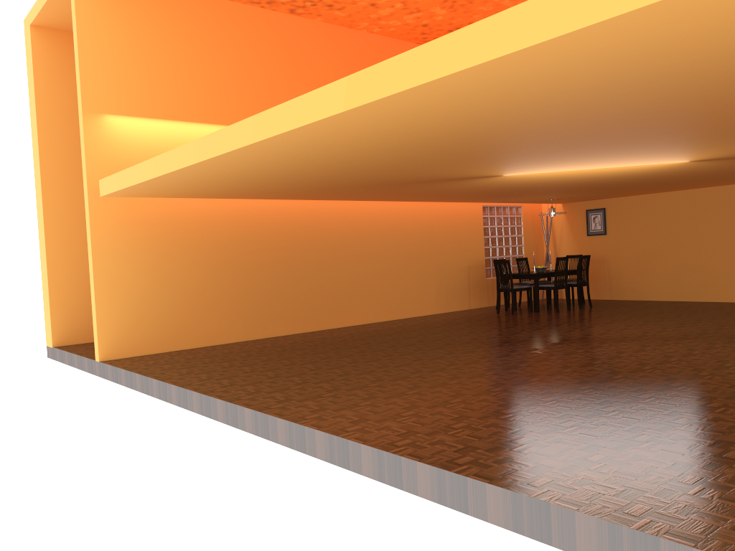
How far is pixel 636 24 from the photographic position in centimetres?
218

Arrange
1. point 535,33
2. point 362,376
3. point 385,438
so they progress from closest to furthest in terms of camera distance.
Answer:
point 535,33 < point 385,438 < point 362,376

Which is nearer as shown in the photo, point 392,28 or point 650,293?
point 392,28

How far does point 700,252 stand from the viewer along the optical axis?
9.64 m

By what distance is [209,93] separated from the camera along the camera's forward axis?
763cm

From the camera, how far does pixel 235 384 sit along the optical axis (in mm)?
5119

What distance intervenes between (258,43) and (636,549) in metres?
7.41

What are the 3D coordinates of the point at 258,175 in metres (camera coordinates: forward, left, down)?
(5.47, 0.93, -0.86)

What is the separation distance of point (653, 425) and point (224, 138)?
3137 millimetres

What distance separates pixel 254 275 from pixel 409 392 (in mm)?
3991

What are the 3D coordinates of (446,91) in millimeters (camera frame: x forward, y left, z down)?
(2951, -364, -854)

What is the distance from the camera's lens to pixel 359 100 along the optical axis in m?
3.14

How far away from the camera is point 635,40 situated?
235 centimetres

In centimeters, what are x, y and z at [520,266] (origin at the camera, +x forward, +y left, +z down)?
(1138, -274, -16)

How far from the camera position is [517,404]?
394 centimetres

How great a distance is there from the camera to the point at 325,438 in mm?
3556

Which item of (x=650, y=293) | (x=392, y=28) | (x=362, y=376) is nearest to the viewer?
(x=362, y=376)

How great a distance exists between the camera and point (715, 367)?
474 cm

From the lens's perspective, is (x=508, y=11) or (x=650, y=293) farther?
(x=650, y=293)

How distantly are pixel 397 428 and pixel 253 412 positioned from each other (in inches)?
43.8

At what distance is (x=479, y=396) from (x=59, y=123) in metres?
7.01

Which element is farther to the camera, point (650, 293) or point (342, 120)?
point (650, 293)

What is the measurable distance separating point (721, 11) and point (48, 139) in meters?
8.28
